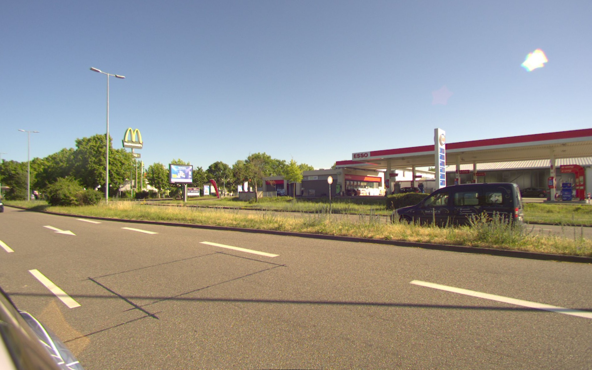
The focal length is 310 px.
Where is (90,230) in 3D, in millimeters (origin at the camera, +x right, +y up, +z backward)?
(-8283, -1856, -12673)

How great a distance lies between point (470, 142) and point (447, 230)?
84.5ft

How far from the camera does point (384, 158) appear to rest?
36046mm

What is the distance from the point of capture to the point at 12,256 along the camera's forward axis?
748cm

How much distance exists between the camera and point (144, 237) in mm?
10111

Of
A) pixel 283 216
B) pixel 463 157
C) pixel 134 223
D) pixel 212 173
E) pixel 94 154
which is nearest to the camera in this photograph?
pixel 283 216

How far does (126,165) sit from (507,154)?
80875mm

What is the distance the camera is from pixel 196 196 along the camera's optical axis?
6039cm

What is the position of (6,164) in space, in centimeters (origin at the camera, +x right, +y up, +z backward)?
(-4322, 283, -4668)

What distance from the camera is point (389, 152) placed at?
117ft

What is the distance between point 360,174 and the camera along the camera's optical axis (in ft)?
170

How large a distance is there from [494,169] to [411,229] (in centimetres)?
4873

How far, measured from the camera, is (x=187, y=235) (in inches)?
414

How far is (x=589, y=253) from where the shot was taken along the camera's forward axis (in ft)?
19.9

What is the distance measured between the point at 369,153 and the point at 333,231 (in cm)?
2955

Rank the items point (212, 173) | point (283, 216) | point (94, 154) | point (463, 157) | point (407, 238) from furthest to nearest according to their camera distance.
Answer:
point (94, 154), point (212, 173), point (463, 157), point (283, 216), point (407, 238)

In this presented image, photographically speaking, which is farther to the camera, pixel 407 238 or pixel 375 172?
pixel 375 172

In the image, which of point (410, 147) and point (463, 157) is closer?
point (410, 147)

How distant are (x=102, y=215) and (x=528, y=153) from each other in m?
39.9

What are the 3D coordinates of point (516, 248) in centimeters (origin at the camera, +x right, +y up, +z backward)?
(485, -136, -663)

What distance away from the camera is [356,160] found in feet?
126

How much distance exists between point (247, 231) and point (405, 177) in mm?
61455

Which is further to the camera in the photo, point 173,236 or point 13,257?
point 173,236
